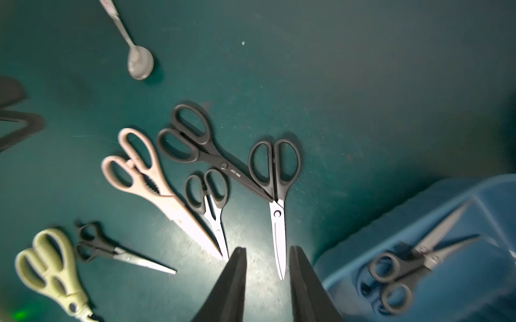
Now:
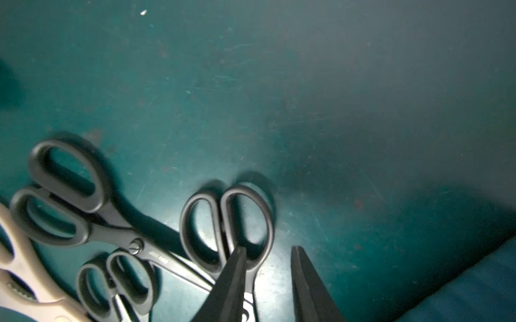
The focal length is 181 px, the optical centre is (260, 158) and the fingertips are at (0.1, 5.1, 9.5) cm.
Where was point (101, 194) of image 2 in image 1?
[209, 136]
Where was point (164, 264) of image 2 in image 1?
[238, 177]
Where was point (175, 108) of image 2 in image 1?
[253, 94]
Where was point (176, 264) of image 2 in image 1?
[244, 179]
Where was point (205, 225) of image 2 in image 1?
[262, 159]
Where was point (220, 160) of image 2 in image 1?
[273, 125]
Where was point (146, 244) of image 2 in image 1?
[229, 165]
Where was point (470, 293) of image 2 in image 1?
[405, 206]
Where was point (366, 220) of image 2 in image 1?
[353, 167]
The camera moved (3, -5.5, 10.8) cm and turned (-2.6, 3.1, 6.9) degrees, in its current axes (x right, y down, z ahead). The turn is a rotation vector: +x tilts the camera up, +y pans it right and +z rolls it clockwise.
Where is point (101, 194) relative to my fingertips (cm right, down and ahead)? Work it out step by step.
Same point in image 1: (209, 136)
Lens distortion: small
Corrected for the turn = (209, 136) rotated by (2.6, -3.1, -6.9) degrees = (195, 134)
Shift in x = 195 - 101 = 94 px
Pixels from centre = 195 - 260 = -65 px
Depth = (focal length · move right - pixels from centre · move ahead) / shift = (181 · 3 - (-65) · 10.8) / 94 = (543 - (-702)) / 94 = 1245 / 94 = 13.2 cm
Right of the camera ≈ -11.7 cm
Down from the camera ≈ 2.5 cm
Offset = (right, down, depth) - fingertips = (-11.7, 2.5, 13.2) - (0.1, 5.1, 9.5) = (-11.8, -2.6, 3.7) cm
Would the fingertips close on that exact spot? no
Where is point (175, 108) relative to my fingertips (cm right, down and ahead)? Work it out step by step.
Same point in image 1: (253, 94)
Lens distortion: small
Corrected for the turn = (253, 94) rotated by (2.6, -3.1, -6.9) degrees = (235, 86)
Shift in x = 235 - 175 = 60 px
Pixels from centre = 235 - 260 = -25 px
Depth = (focal length · move right - pixels from centre · move ahead) / shift = (181 · 3 - (-25) · 10.8) / 60 = (543 - (-270)) / 60 = 813 / 60 = 13.6 cm
Right of the camera ≈ -6.4 cm
Down from the camera ≈ -3.5 cm
Offset = (right, down, depth) - fingertips = (-6.4, -3.5, 13.6) - (0.1, 5.1, 9.5) = (-6.5, -8.6, 4.1) cm
Would the fingertips close on that exact spot? no
